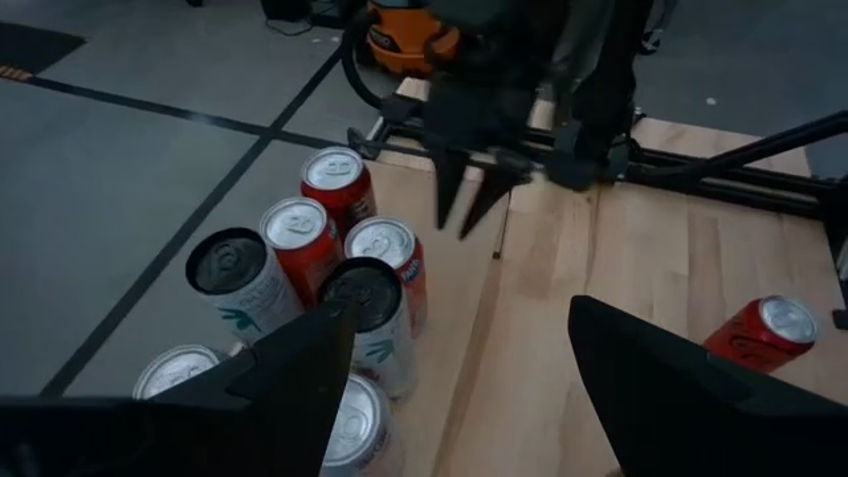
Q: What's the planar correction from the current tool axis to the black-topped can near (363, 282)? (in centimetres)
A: Left by 5.1 centimetres and down by 6.2 centimetres
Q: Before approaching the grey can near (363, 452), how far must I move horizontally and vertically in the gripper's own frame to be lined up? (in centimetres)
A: Left by 4.6 centimetres and down by 13.9 centimetres
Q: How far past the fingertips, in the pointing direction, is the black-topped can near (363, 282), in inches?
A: About 5.9 inches
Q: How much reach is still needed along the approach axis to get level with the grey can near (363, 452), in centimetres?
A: About 9.1 centimetres
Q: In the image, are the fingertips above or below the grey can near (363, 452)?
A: Above
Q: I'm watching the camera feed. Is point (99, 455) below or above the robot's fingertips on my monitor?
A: Below
